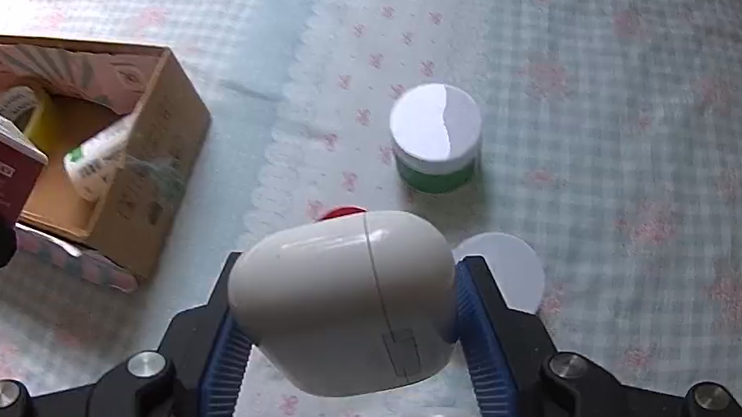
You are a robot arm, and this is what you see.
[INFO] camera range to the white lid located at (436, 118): 365mm.
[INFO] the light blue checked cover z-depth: 452mm.
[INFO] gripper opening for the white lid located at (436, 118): 66mm.
